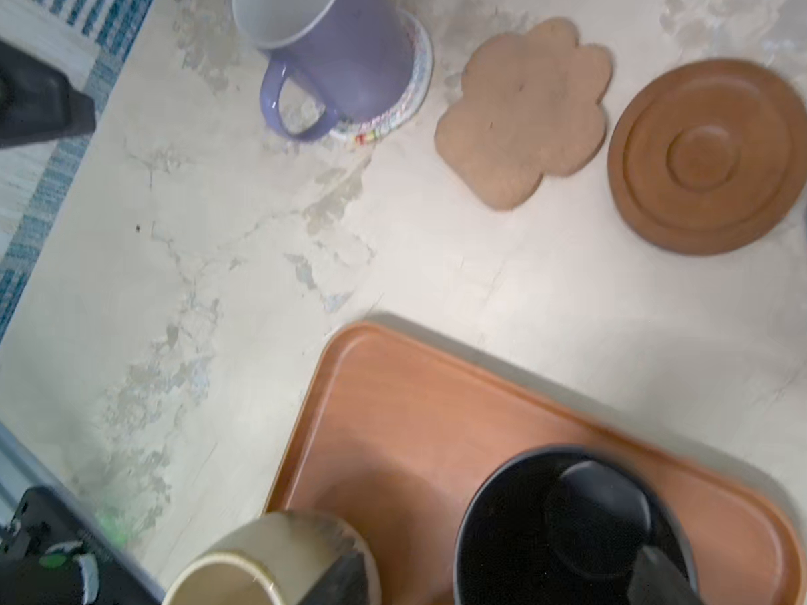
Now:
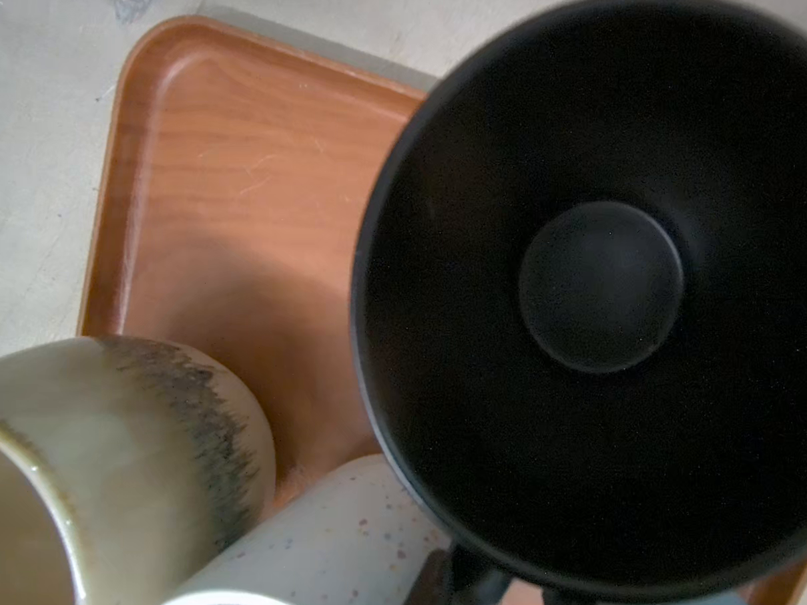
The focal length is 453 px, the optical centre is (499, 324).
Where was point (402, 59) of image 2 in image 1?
[483, 348]
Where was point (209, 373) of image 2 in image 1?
[353, 539]
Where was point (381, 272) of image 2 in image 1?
[470, 520]
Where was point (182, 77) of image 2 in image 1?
[356, 347]
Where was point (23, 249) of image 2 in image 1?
[240, 436]
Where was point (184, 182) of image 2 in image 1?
[346, 407]
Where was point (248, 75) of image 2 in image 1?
[393, 349]
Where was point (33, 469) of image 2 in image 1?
[278, 598]
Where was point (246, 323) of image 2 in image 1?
[371, 501]
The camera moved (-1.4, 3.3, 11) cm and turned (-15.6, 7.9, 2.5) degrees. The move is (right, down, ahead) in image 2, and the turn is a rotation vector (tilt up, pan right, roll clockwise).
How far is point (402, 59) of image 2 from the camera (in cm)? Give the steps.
Match in image 1: (483, 348)
Lens distortion: small, but non-square pixels can throw off triangulation
Depth ≈ 17.6 cm
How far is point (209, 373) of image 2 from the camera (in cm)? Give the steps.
Match in image 1: (353, 539)
Lens distortion: small, but non-square pixels can throw off triangulation
Depth ≈ 16.3 cm
